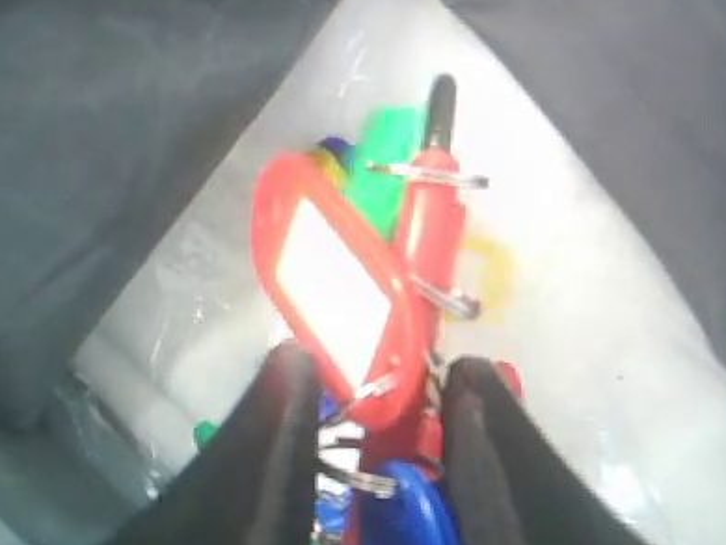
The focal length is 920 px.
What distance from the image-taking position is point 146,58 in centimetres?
18.9

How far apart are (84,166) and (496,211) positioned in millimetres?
109

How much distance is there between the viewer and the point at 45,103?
18.3 cm

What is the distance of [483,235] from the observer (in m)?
0.247

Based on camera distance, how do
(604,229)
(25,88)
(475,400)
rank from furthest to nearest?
(604,229) → (25,88) → (475,400)

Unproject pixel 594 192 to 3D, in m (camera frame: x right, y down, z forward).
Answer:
(0.062, -0.021, 0.242)

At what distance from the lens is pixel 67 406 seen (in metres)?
0.236

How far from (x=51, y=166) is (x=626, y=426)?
161mm

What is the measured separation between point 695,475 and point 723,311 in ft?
0.171

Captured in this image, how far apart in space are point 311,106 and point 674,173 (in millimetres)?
95

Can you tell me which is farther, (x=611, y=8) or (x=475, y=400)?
(x=611, y=8)

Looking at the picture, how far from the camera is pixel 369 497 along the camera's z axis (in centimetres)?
9.1

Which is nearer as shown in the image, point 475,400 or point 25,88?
point 475,400

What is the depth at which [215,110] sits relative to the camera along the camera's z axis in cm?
20.1

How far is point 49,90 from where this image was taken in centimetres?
18.2

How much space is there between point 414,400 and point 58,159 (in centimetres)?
11.4

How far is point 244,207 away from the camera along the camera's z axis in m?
0.247

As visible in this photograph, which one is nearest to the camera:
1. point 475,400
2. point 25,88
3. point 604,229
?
point 475,400

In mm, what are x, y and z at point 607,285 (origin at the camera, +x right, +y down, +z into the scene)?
(65, 3, 246)

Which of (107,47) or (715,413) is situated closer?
(107,47)

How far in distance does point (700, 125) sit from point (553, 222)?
0.147 feet

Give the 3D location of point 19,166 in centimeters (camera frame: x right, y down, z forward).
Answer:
(-6.9, -2.1, 18.4)

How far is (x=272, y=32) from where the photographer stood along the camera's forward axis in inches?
7.96
